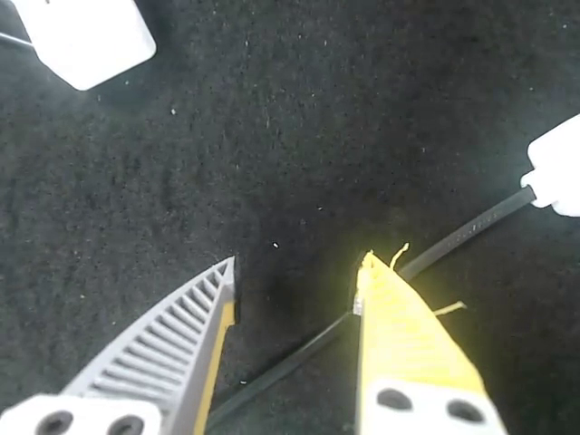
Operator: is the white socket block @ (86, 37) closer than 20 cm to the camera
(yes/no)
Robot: yes
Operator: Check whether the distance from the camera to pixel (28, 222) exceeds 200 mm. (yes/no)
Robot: no
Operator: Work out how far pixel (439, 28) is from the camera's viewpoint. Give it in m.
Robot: 0.145
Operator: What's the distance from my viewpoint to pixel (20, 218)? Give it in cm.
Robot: 13.8
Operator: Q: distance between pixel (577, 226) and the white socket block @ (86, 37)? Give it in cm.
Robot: 16.9
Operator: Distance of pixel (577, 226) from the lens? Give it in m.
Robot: 0.142
